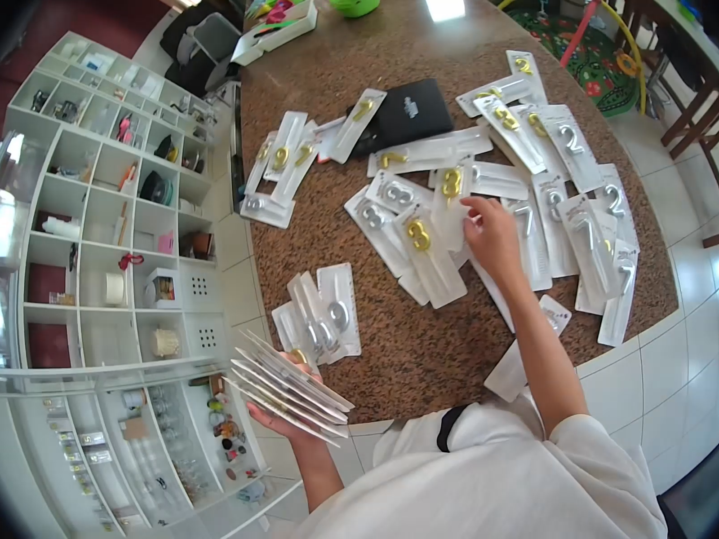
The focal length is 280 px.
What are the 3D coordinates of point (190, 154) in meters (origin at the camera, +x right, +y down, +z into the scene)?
(-1.513, -1.031, 1.984)

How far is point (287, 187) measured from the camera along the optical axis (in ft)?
1.81

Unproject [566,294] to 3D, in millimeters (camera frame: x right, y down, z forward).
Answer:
(307, 36, 325)

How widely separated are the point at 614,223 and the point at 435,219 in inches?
12.21

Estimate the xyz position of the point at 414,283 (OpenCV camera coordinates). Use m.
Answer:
(0.084, 0.021, 0.421)

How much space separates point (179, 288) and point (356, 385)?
5.126 ft

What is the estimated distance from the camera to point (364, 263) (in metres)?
0.47

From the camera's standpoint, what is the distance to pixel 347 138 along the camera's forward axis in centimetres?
48.9

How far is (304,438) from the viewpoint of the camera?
311 millimetres

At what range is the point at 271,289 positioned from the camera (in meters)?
0.54

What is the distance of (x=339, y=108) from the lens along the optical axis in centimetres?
52.7

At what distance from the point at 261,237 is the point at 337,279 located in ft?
0.71

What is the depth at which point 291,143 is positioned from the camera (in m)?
0.55

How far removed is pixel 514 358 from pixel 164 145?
9.089 ft

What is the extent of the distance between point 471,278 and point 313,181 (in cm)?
34.7

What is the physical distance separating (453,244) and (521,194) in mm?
142

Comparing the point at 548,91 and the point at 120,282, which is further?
the point at 120,282

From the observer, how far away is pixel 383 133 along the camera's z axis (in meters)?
0.46

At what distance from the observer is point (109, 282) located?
1.22m

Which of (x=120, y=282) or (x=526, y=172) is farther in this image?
(x=120, y=282)
